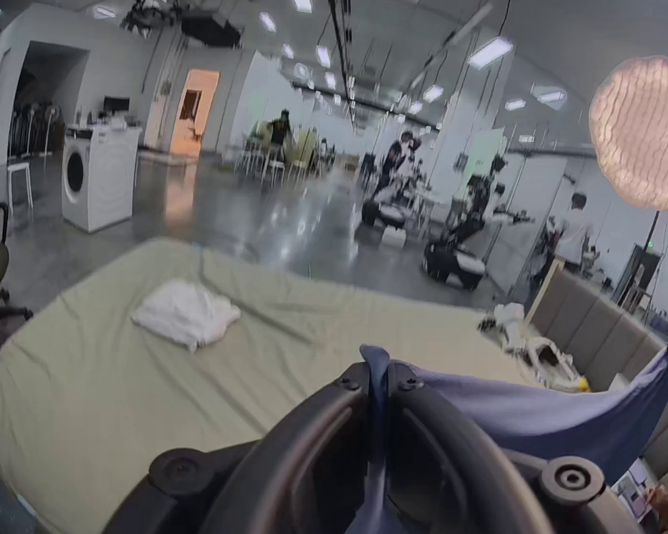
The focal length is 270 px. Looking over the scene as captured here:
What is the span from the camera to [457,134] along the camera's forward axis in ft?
16.899

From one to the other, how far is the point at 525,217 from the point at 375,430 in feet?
10.074

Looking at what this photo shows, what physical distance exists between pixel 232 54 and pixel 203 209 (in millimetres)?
5293

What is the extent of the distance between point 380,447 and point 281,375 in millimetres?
612

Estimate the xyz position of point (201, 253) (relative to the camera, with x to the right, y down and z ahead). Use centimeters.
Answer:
(-58.3, -5.1, 110.0)

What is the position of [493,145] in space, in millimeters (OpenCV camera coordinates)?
(2317, -1827, 3237)

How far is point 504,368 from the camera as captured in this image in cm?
83.1

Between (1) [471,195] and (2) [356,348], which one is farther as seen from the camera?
(1) [471,195]

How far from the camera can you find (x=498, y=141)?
3.115 m

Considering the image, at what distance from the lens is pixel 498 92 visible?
15.049 ft

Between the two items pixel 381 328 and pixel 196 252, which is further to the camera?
pixel 196 252

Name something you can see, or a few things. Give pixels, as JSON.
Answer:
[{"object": "cloth", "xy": [542, 416]}]

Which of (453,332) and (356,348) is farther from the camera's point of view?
(453,332)

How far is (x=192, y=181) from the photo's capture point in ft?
13.373

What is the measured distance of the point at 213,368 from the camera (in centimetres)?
60.0

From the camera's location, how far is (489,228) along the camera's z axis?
3.583 meters

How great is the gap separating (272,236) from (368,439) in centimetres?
283.2

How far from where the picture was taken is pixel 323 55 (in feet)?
18.607
